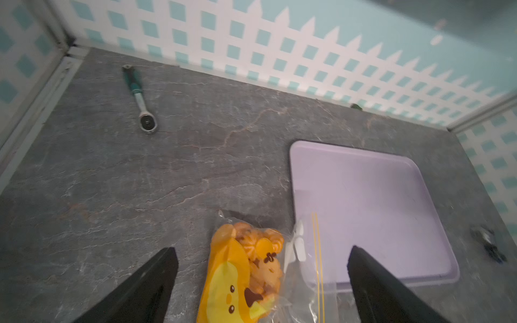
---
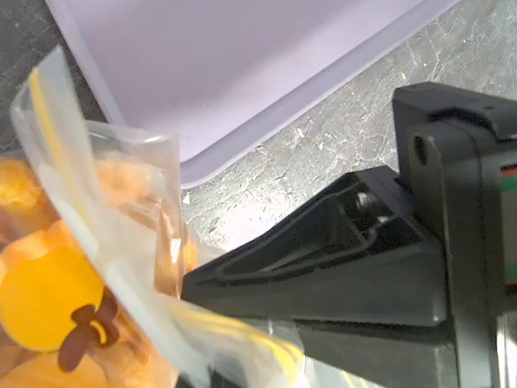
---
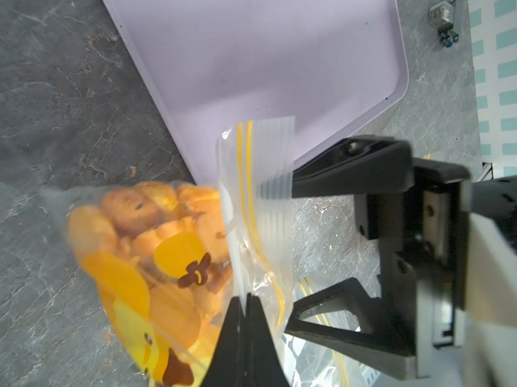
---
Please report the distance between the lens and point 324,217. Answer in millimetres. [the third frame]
Roughly 313 mm from the viewpoint.
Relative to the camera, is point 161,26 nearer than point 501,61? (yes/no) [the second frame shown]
yes
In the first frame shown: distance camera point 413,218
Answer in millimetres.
It's about 423 mm away.
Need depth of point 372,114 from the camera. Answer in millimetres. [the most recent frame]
That's 336 mm.
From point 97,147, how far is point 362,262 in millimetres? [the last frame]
It comes to 386 mm.
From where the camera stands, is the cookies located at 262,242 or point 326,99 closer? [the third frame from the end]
Going with the cookies located at 262,242.
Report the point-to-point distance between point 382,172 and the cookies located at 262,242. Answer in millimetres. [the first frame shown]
My estimate is 368 mm.
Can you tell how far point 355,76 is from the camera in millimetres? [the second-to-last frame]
294 mm, roughly.
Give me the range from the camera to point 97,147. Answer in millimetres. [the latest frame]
It's 169 mm away.
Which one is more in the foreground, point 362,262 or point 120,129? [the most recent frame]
point 120,129
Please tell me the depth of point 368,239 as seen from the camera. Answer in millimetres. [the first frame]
366 mm from the camera.
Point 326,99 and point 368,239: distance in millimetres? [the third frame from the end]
~381 mm
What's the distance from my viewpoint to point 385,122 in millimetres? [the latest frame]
Somewhere near 365 mm.
